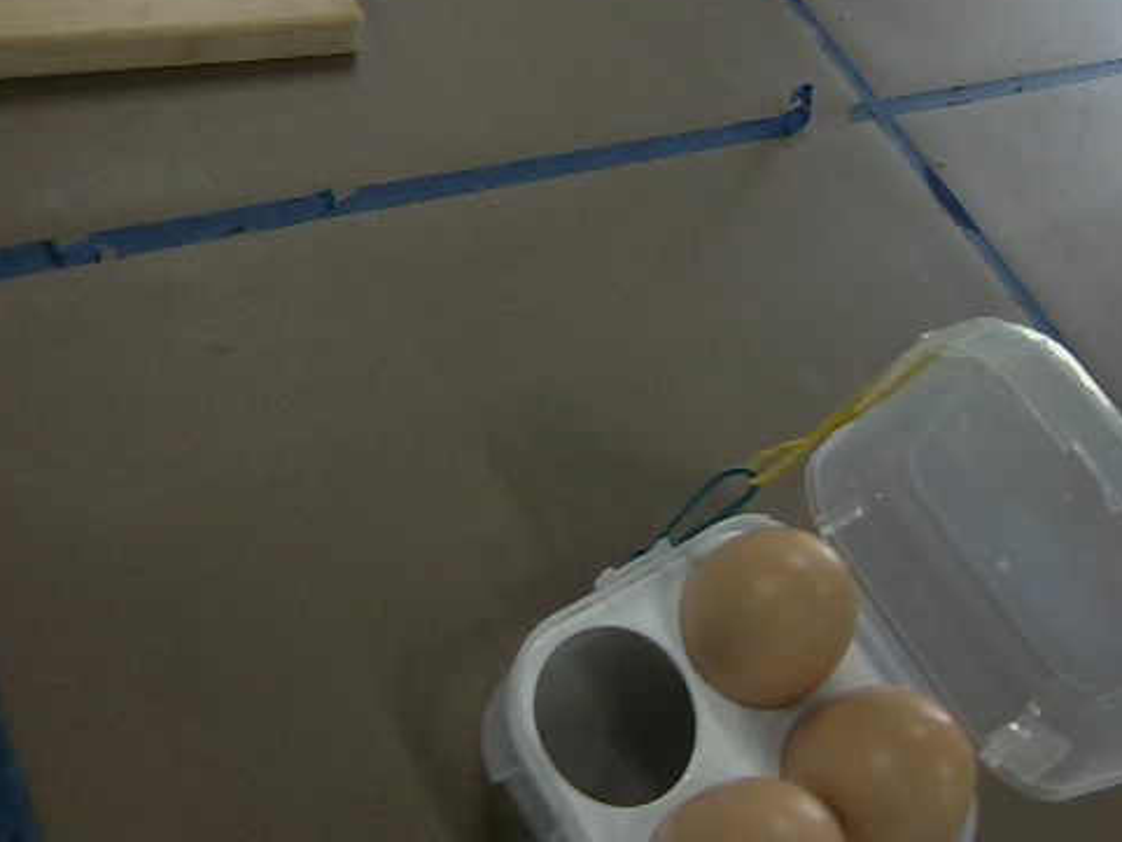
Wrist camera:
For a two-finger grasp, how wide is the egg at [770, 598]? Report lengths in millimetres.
Just about 45 millimetres.
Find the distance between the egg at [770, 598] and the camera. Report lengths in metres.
It's 0.268 metres away.
